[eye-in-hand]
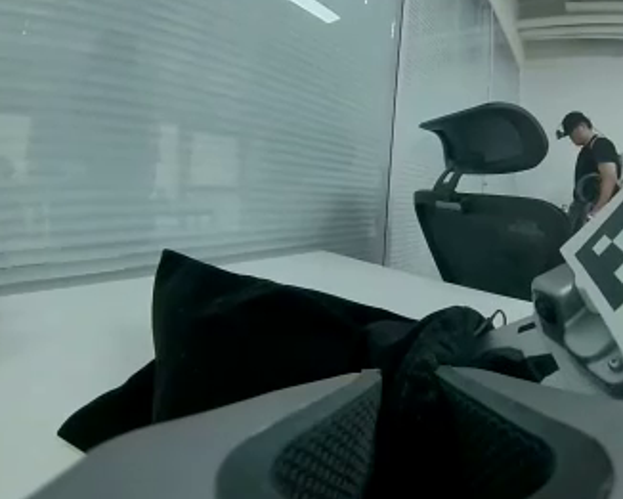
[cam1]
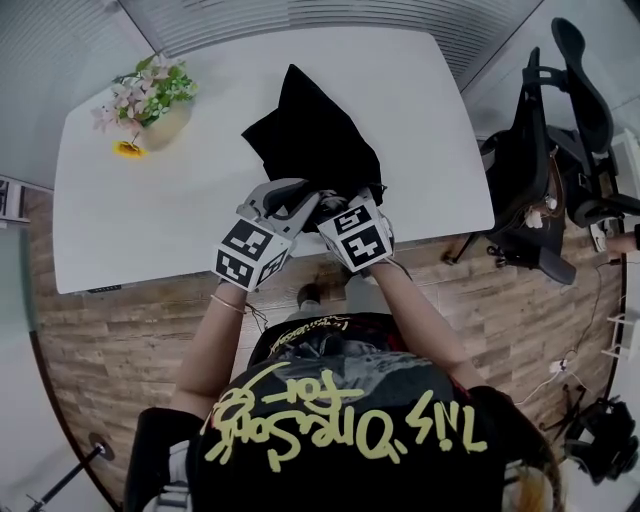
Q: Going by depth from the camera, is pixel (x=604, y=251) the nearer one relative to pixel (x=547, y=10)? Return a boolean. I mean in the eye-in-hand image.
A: True
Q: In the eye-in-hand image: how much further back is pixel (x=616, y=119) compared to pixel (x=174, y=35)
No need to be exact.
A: The gap is 100 centimeters.
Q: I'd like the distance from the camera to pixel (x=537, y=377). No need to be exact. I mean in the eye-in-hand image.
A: Somewhere near 11 centimeters.
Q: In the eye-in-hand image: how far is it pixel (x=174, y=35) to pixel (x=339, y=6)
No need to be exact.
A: approx 46 centimeters
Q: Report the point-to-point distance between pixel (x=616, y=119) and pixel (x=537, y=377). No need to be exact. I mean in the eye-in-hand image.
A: Approximately 309 centimeters.
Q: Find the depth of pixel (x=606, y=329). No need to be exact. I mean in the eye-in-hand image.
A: About 7 centimeters.
